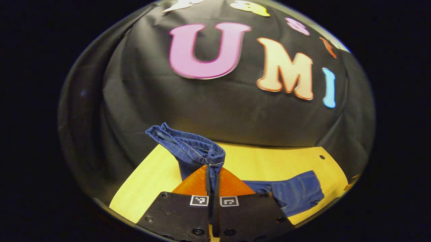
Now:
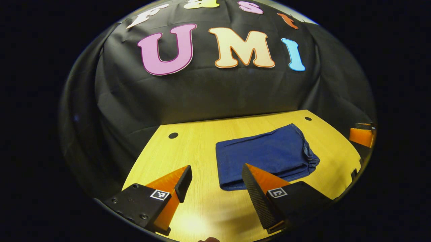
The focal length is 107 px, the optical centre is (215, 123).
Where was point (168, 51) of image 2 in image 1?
[207, 49]
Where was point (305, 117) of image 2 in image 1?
[320, 156]
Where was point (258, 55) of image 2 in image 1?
[301, 83]
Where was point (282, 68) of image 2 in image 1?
[317, 102]
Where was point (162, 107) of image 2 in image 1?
[176, 116]
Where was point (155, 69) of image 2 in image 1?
[183, 67]
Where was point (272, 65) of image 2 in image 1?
[310, 97]
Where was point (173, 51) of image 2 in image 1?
[213, 52]
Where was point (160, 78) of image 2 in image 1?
[186, 80]
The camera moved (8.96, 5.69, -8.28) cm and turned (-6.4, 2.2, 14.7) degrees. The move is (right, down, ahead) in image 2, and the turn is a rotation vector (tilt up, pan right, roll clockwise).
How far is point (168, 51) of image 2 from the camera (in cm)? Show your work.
In image 1: (207, 49)
Lens distortion: too large to triangulate
Estimated depth ≈ 34.7 cm
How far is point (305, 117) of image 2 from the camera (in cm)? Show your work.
In image 1: (320, 156)
Lens distortion: too large to triangulate
Estimated depth ≈ 55.0 cm
